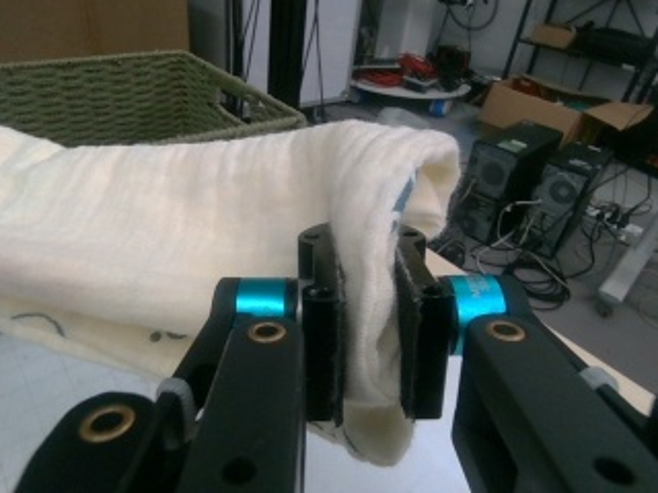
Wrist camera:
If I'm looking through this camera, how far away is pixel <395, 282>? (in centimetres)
8.8 centimetres

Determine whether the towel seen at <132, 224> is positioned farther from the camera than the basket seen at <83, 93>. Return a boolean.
false

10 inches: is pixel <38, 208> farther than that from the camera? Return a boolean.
false

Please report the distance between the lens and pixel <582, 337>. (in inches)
54.0 inches

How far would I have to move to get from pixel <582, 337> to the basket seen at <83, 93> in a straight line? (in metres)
1.434 metres

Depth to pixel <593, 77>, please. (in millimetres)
2730 millimetres

